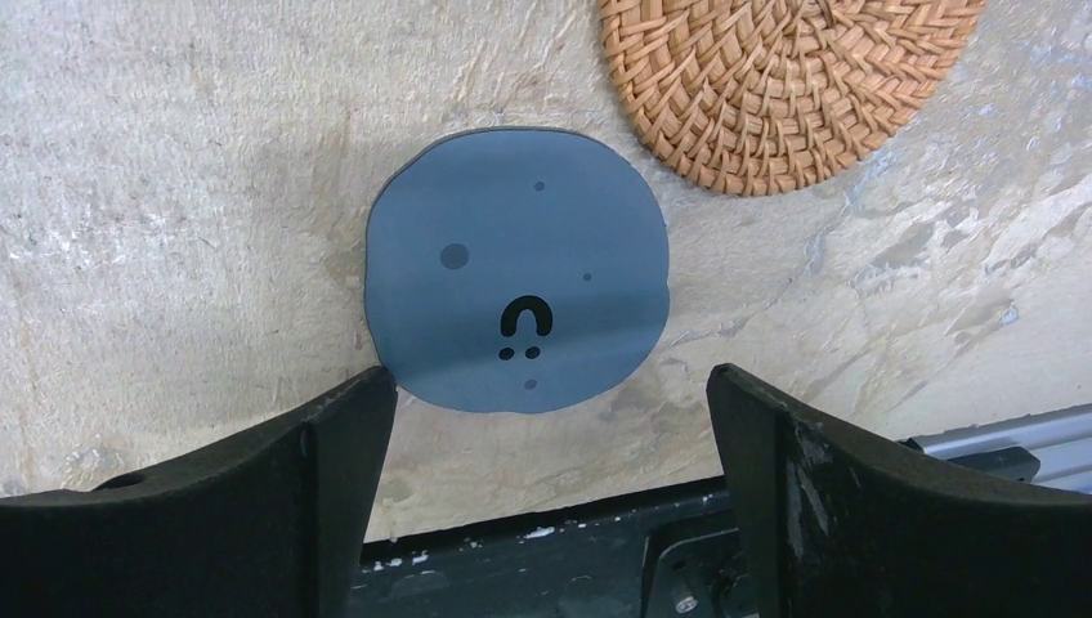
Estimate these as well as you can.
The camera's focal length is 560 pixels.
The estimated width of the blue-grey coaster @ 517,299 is 8.0 cm.
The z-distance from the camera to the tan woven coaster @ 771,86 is 13.2 cm.
